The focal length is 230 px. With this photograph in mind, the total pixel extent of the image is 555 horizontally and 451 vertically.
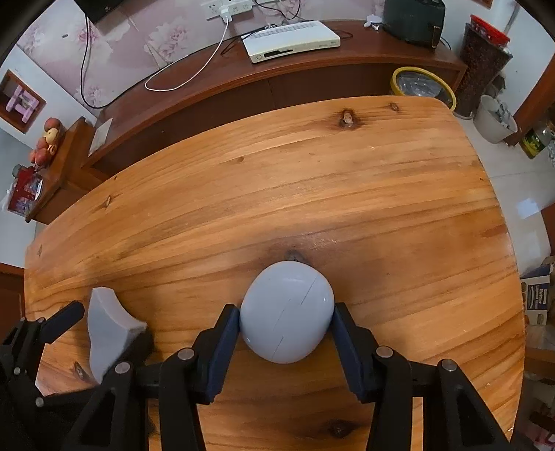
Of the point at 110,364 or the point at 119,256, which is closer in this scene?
the point at 110,364

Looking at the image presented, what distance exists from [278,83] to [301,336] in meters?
0.778

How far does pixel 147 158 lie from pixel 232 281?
0.142 m

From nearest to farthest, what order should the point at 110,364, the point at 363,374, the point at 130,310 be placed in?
the point at 363,374, the point at 110,364, the point at 130,310

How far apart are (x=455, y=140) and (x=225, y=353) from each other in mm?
216

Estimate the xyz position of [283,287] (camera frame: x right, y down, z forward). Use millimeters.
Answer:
(3, 29, 103)

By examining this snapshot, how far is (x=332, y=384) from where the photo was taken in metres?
0.103

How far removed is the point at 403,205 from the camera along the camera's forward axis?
12.7 cm

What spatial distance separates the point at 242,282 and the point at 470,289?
0.148 meters

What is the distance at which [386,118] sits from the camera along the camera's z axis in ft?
0.491

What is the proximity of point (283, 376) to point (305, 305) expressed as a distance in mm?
51

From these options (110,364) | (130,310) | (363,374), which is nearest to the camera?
(363,374)

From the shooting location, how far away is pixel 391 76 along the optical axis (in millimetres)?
648

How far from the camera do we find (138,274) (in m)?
0.146

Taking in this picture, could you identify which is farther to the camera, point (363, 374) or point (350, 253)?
point (350, 253)

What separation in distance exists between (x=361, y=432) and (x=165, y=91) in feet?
3.291

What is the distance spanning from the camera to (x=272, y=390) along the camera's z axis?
107 mm

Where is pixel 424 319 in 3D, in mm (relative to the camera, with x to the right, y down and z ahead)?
(86, 53, 104)

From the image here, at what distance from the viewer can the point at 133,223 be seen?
0.526 feet

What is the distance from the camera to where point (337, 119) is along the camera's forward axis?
0.155m

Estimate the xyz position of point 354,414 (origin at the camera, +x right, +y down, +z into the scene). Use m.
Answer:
(0.045, 0.110, 0.093)

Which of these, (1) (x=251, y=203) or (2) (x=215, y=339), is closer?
(2) (x=215, y=339)

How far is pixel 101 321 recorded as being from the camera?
0.107 m
